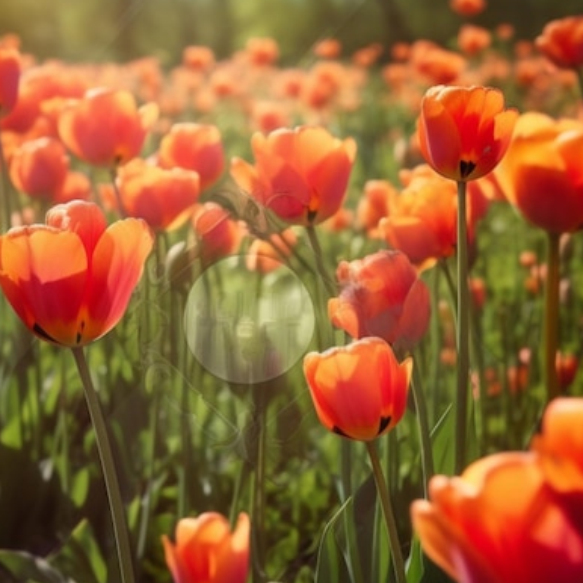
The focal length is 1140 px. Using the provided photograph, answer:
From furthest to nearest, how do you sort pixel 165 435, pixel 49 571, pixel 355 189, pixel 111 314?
pixel 355 189, pixel 165 435, pixel 49 571, pixel 111 314

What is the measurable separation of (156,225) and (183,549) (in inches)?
25.6

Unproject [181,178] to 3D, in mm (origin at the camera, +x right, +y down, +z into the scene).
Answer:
(-123, -126, 1276)

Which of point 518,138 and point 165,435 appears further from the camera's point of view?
point 165,435

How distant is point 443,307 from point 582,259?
1.98ft

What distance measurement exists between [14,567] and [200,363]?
36 cm

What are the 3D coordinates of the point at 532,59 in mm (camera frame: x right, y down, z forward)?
(989, -951, 4751)

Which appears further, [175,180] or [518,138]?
[175,180]

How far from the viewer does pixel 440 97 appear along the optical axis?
3.03ft

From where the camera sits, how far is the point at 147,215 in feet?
4.26

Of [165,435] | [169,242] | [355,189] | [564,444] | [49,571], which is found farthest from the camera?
[355,189]

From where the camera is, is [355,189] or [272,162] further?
[355,189]

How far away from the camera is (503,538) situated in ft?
1.86

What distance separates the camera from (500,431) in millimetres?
1727

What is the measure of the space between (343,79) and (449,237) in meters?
3.34

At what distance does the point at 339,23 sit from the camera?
730cm

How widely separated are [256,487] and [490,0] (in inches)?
234

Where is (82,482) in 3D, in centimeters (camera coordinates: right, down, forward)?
(-28, 26, 152)

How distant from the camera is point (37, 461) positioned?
163 centimetres

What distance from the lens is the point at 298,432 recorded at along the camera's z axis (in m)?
1.52

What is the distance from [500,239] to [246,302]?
173 centimetres

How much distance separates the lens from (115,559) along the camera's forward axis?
147 centimetres

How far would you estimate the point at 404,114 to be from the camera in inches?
196
